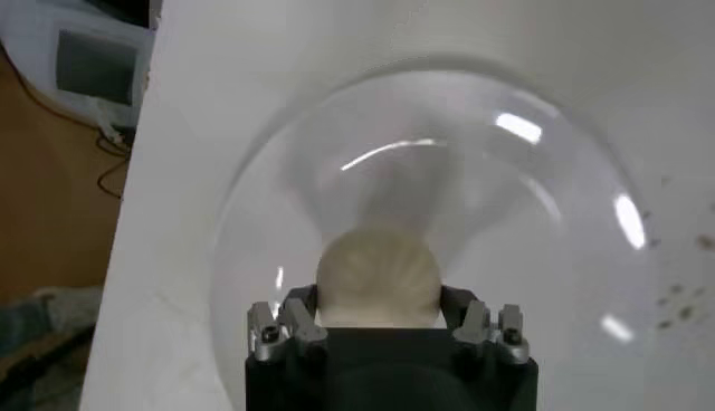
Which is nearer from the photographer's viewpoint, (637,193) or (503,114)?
(503,114)

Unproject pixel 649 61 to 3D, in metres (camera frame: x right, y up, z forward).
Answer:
(0.216, 0.109, 0.272)

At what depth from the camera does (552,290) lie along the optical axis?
27.3 centimetres

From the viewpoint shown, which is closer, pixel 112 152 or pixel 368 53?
pixel 368 53

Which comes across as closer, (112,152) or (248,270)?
(248,270)

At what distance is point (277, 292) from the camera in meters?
0.273

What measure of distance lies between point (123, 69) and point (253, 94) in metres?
0.688

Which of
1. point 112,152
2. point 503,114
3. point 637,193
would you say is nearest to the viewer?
point 503,114

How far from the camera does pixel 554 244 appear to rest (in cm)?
27.0

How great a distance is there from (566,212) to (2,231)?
1.315 metres

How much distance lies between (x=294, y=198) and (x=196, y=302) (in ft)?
0.364

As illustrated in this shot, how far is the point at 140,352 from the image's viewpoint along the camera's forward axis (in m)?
0.279

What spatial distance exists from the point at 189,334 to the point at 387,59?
0.256 meters

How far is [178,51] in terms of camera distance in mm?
270

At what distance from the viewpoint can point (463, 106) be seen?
0.256 m

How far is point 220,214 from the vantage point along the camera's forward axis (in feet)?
0.902

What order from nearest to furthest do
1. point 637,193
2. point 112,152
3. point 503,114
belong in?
point 503,114 → point 637,193 → point 112,152

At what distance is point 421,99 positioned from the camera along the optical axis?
255 mm

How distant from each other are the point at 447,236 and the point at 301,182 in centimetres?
11.5

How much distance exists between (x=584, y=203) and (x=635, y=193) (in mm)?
52

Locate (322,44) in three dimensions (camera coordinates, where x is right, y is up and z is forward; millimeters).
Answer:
(-29, 121, 270)

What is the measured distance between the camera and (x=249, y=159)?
273mm

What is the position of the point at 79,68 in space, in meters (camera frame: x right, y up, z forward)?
(-0.598, 0.294, 0.769)
